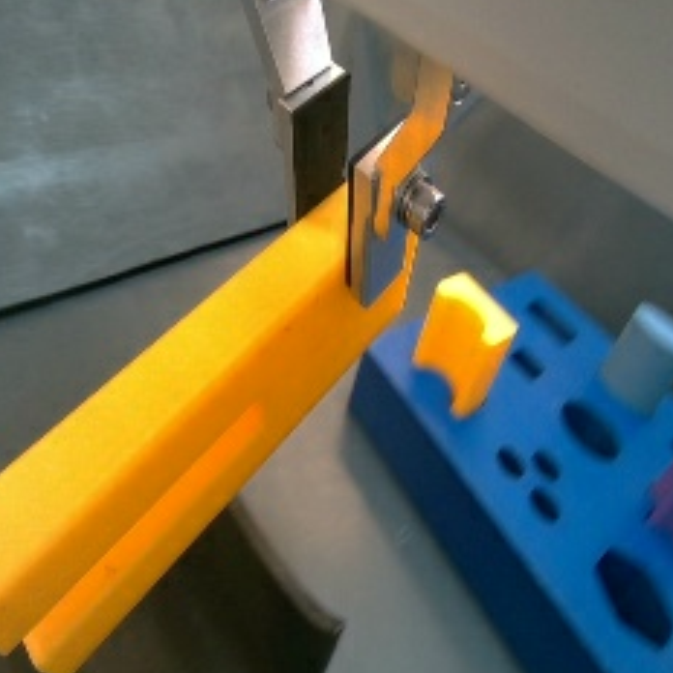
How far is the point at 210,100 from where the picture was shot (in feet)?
1.444

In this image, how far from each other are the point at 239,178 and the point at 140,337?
0.171 meters

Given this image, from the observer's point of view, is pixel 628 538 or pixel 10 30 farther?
pixel 10 30

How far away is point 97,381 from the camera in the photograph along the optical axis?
1.013 feet

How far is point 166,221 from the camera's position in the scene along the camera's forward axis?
0.398m

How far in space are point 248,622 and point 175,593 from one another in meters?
0.040

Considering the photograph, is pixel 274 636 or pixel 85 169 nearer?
pixel 274 636

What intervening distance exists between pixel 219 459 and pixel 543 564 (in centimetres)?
19.6

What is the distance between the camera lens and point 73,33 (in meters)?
0.365

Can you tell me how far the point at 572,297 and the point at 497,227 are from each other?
0.101 m

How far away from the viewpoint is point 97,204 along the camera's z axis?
1.187 ft

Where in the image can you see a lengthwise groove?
(166, 500)

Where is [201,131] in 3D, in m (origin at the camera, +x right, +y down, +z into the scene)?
(-0.130, -0.148, 0.430)

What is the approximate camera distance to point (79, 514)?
99 mm

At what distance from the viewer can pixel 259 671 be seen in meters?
0.223

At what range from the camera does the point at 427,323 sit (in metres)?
0.310

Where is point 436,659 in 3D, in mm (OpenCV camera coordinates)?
(56, 137, 256)

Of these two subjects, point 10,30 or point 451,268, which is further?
point 451,268
